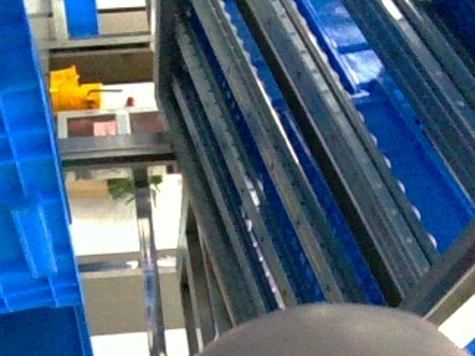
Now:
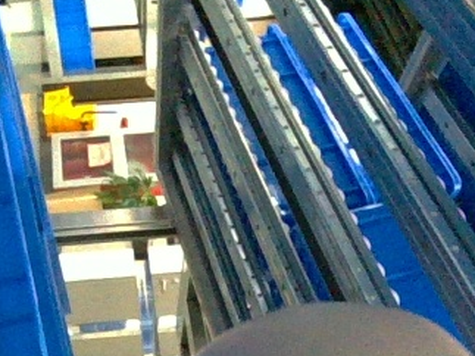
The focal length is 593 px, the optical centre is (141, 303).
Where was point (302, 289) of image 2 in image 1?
[299, 185]
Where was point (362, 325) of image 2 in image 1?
on the gripper
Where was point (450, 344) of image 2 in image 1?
on the gripper
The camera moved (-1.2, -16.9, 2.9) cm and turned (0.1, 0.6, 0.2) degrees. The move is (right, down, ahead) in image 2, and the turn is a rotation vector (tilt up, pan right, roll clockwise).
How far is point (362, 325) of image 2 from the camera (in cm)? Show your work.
Match in image 1: it moves with the camera, so can't triangulate
Depth by eye ≈ 7.6 cm
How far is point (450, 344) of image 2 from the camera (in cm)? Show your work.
Match in image 1: it moves with the camera, so can't triangulate
Depth by eye ≈ 7.5 cm
